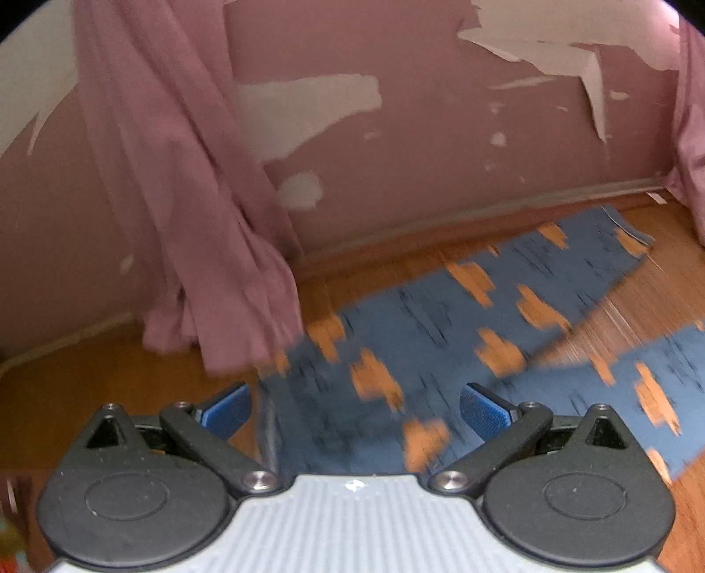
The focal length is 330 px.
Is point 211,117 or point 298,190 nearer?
point 211,117

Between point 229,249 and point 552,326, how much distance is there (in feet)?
1.431

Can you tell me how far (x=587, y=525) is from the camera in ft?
0.130

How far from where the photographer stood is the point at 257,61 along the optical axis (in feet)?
1.118

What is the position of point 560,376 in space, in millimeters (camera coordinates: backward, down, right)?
(-313, 79, 231)

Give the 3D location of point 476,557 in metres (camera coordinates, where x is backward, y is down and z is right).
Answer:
(-0.041, 0.043, 0.021)

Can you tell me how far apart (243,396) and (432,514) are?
8.9cm

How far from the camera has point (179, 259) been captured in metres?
0.417

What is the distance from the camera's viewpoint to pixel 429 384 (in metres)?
0.348

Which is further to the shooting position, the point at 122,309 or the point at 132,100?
the point at 122,309

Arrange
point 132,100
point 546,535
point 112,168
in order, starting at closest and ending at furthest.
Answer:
1. point 546,535
2. point 132,100
3. point 112,168

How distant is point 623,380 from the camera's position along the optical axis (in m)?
0.288

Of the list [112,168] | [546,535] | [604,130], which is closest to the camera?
[546,535]

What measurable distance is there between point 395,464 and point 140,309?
55.5 cm

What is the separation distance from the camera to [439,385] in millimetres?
345

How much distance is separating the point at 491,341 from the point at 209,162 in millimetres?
410

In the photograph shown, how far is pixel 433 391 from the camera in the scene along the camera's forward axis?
34.0cm

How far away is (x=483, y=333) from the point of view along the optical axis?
0.382 meters

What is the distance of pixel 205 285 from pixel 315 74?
0.341 meters

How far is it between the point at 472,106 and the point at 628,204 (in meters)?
0.431

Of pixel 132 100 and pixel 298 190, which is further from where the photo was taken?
pixel 298 190

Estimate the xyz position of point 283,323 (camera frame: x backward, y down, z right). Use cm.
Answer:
(-43.3, 2.3, -9.7)

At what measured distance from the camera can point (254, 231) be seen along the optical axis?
448mm
